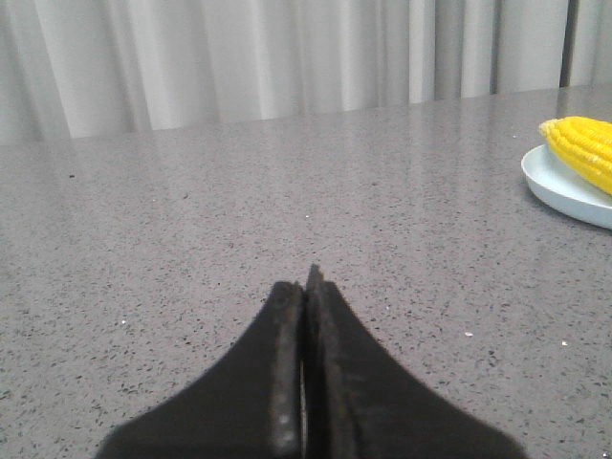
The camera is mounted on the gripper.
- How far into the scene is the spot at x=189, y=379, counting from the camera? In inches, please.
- 9.2 inches
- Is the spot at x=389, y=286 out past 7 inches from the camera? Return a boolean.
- true
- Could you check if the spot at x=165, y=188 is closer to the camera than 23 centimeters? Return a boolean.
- false
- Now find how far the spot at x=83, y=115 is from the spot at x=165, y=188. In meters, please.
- 0.350 meters
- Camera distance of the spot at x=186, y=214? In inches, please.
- 16.3 inches
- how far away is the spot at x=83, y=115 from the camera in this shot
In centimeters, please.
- 73.7 centimeters
